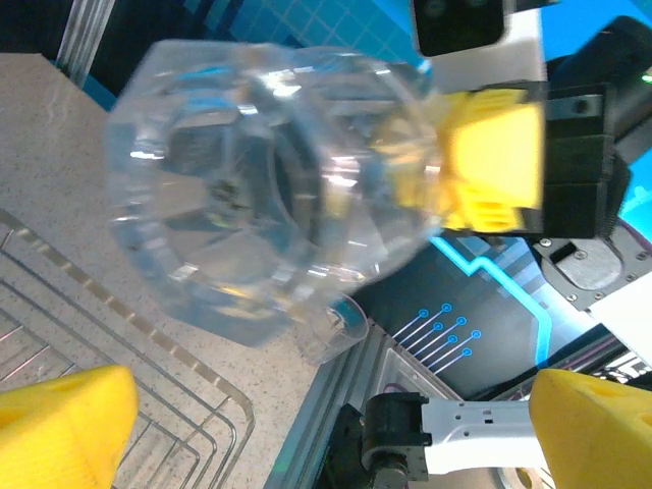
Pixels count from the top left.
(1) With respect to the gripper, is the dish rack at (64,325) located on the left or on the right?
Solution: Left.
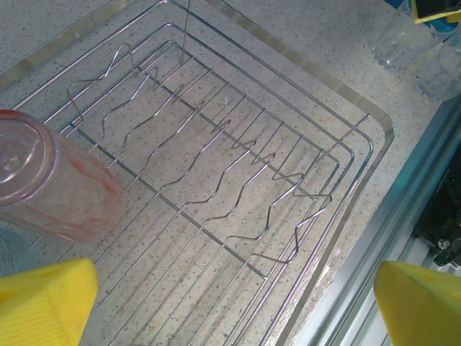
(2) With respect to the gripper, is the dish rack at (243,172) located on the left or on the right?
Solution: Right.
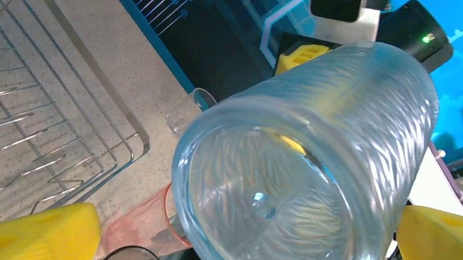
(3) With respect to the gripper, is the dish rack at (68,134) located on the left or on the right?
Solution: Left.
